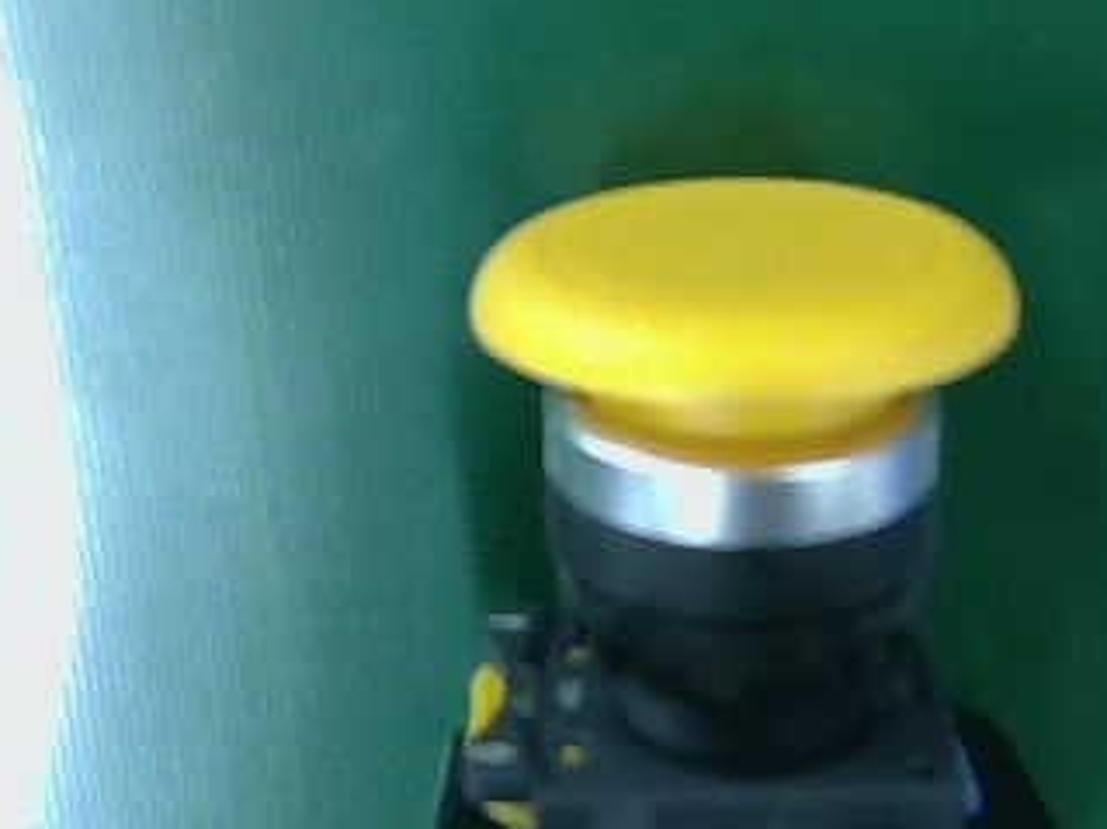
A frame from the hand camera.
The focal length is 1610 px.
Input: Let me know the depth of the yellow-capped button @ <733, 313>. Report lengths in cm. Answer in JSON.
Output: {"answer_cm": 12}
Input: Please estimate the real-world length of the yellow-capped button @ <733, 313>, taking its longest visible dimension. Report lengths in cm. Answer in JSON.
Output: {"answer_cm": 4}
